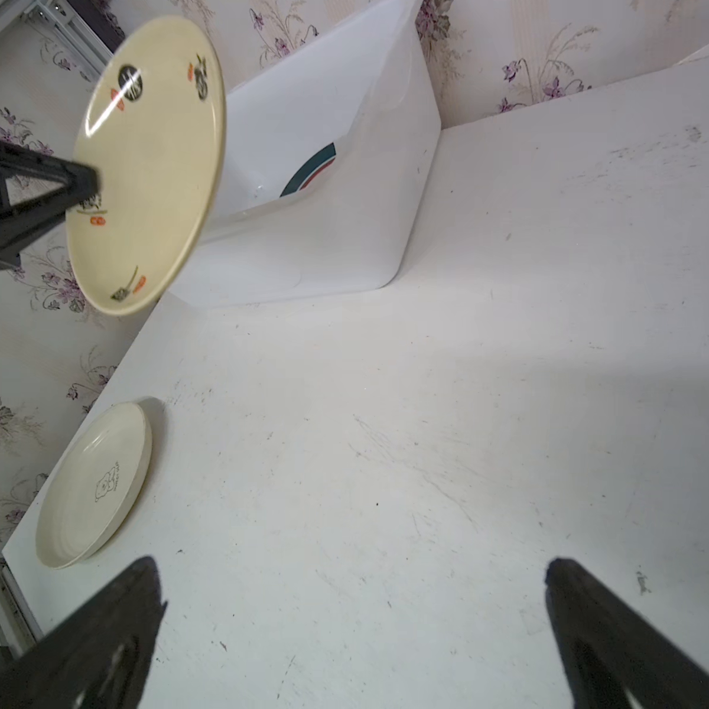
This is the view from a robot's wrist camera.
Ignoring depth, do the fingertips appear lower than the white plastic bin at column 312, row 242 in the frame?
yes
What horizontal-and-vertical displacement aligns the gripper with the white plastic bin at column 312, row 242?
left 3.4 centimetres; up 0.6 centimetres
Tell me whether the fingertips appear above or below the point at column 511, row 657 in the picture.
above
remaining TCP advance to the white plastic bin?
approximately 32.0 centimetres
